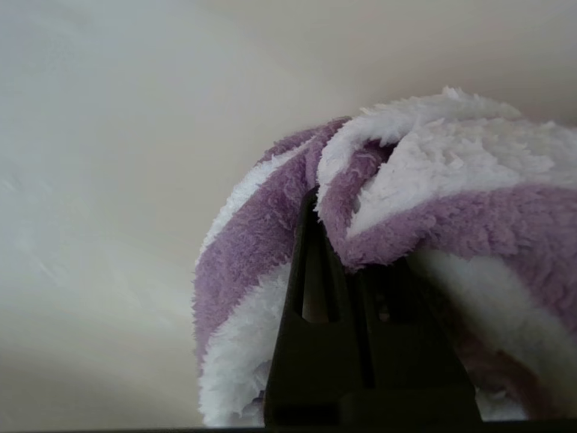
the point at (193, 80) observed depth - 16.0 centimeters
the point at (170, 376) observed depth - 19.0 centimeters
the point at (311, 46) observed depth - 14.2 centimeters
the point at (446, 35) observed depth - 12.6 centimeters
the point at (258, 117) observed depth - 15.4 centimeters
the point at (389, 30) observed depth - 13.2 centimeters
